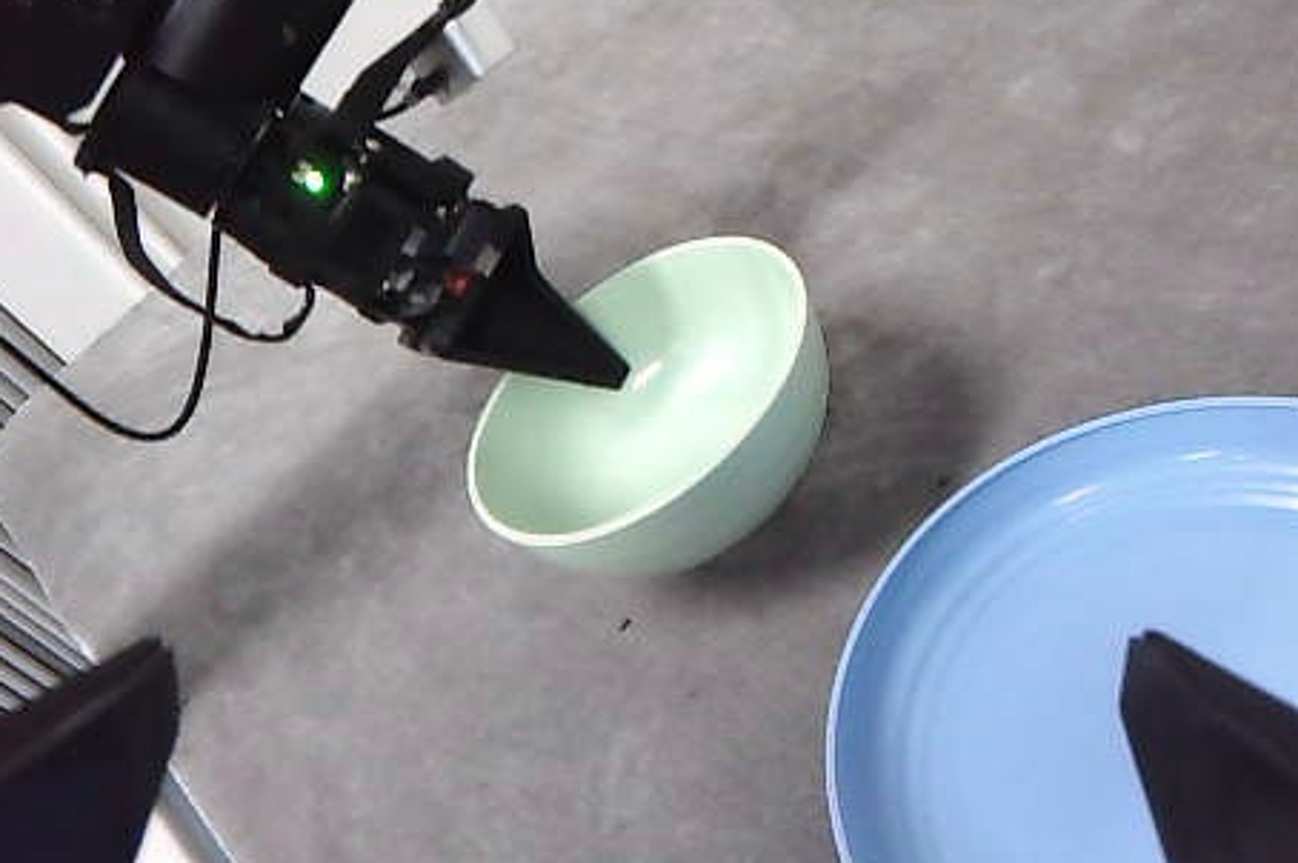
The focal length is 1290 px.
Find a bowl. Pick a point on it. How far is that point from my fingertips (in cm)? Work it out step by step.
Where the fingertips would meet: at (659, 676), depth ≈ 12.3 cm
Bowl: at (704, 472), depth ≈ 38.6 cm
Forward = object depth − fingertip depth = 38.6 − 12.3 = 26.3 cm
Right of the fingertips ≈ 1.6 cm
Down from the fingertips ≈ 0.2 cm
Total distance = √(forward² + right² + down²) = √(26.3² + 1.6² + 0.2²) = 26.3 cm
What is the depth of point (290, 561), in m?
0.562
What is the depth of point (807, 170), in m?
0.578
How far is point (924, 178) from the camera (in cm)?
53.7
